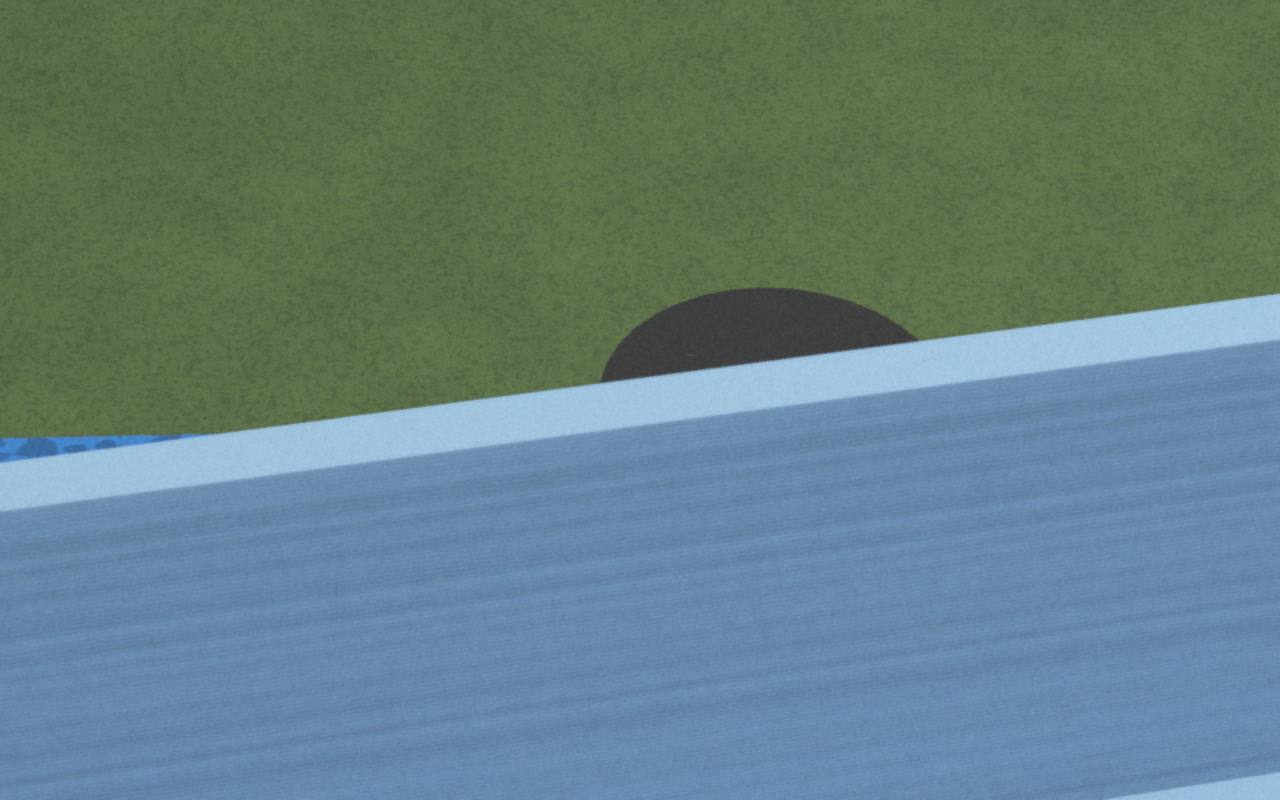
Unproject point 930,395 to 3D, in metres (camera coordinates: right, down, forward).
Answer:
(0.032, -0.001, 0.462)

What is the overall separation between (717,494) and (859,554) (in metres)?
0.021

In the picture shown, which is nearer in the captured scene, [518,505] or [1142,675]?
[518,505]

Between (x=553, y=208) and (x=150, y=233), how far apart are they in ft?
0.635

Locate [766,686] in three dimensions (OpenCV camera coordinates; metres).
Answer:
(0.015, 0.034, 0.486)

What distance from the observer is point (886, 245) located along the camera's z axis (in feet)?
6.503

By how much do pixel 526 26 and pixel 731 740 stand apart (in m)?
1.638

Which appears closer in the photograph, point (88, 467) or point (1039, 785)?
point (88, 467)

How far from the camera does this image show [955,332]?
1.934 metres

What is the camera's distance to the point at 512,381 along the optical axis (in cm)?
189.9

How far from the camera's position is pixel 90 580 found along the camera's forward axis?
17.74 inches

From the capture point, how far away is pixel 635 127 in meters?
2.048

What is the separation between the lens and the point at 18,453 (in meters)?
0.561

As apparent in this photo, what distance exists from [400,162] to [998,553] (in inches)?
61.24

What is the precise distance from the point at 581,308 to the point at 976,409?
4.848 ft

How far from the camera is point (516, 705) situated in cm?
47.8

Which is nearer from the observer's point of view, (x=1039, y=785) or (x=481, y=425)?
(x=481, y=425)

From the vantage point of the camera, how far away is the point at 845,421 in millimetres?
461

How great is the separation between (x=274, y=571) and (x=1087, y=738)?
10.9 centimetres

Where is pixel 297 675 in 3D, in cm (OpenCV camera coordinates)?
(-3.9, 3.1, 46.7)

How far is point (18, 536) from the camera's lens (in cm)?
44.4
